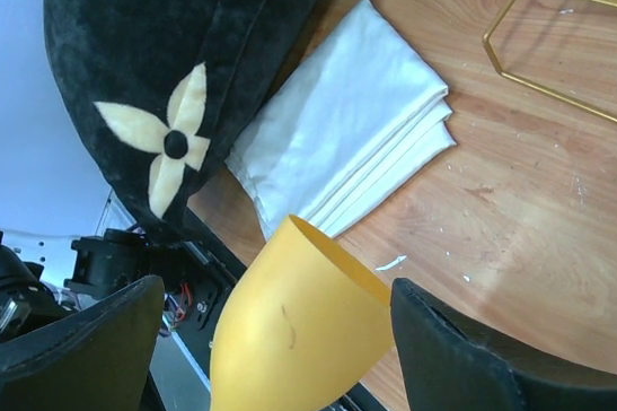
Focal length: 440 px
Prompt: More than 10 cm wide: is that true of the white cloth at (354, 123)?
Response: Yes

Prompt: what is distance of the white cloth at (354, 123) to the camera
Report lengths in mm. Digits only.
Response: 438

